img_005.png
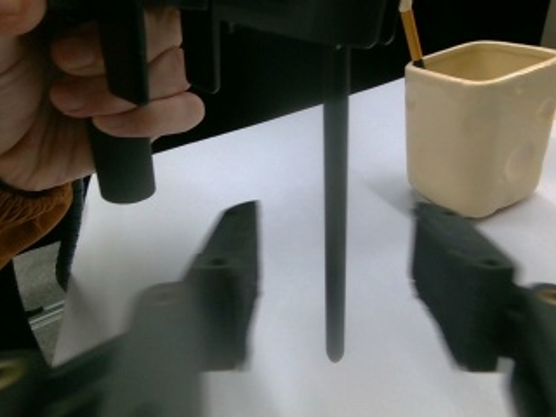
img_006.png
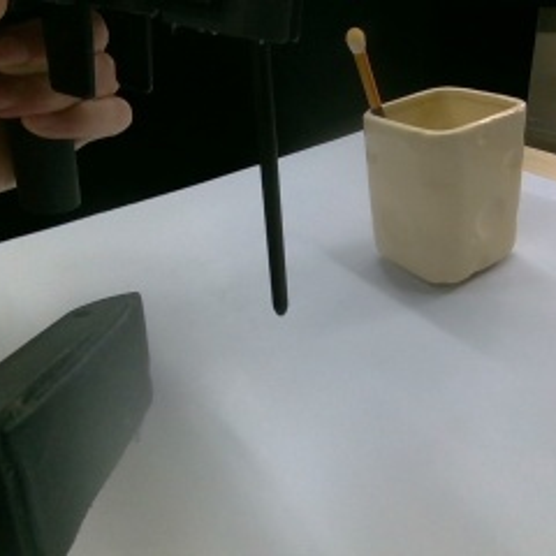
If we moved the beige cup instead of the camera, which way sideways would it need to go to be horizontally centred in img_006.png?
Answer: left
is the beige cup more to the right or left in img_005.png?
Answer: right
